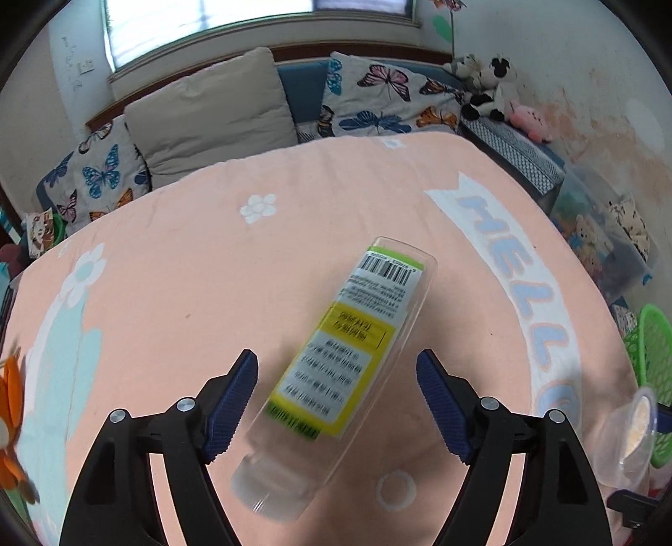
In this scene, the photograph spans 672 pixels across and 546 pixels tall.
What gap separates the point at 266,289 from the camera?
0.640ft

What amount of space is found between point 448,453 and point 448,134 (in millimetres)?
435

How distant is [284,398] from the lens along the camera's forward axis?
3.96 inches

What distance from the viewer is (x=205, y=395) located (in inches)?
3.09

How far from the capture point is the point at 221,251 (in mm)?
219

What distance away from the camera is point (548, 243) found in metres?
0.221

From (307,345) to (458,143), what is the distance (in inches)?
15.54

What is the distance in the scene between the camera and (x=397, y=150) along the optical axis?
315 millimetres

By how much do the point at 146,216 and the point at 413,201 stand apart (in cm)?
32.1

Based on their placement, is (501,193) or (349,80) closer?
(501,193)

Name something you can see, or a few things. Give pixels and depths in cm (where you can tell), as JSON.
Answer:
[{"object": "pink blanket", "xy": [209, 273], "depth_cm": 20.5}, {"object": "window", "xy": [255, 6]}, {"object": "clear bottle", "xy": [336, 365]}]

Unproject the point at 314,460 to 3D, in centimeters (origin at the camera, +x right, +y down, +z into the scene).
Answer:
(-0.8, 7.1, 8.8)

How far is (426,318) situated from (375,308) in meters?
0.073

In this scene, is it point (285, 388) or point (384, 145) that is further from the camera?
point (384, 145)

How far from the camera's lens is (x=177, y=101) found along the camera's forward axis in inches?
23.38

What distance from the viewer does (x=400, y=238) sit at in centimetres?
22.1

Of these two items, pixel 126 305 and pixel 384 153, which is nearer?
pixel 126 305

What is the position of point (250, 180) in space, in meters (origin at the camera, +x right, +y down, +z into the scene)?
(-0.101, -0.125, 0.278)
